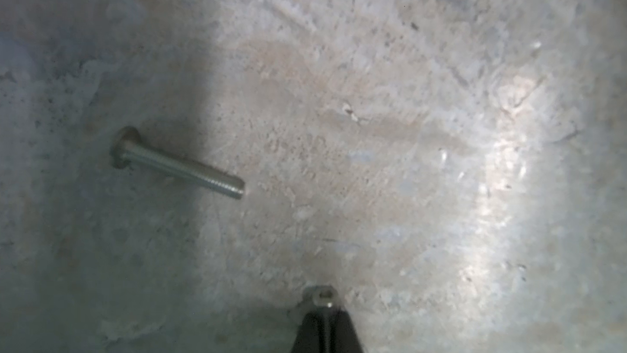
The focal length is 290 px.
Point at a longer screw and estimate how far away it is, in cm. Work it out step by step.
Position in the image: (129, 149)
Opposite edges: (112, 144), (225, 173)
Span in pixels = sqrt((225 - 112)^2 + (173 - 144)^2) = 117 px
Real span: about 3.5 cm
Depth = focal length * real span / span in pixels = 290 * 3.5 / 117 = 8.7 cm
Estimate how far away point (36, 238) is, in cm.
9.8
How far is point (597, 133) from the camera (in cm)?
8.2
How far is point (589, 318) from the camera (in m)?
0.09
